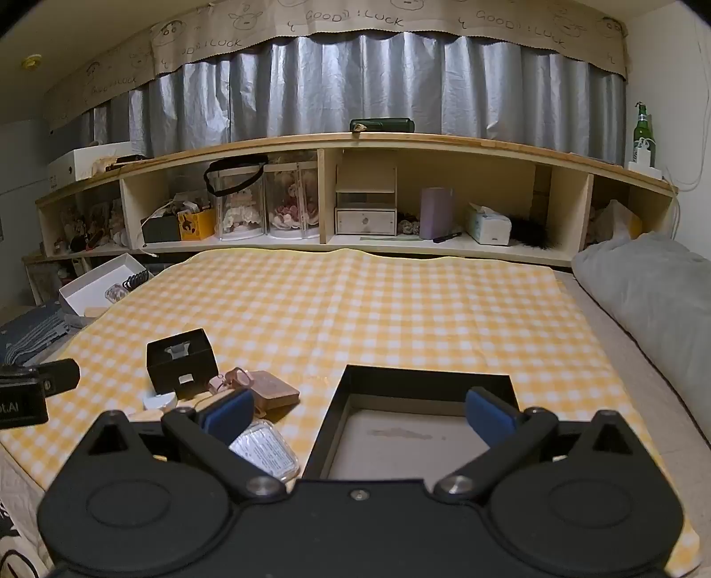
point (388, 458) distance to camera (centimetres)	33.7
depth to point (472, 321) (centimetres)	57.4
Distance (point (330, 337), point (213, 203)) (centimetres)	69.4
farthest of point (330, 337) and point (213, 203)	point (213, 203)
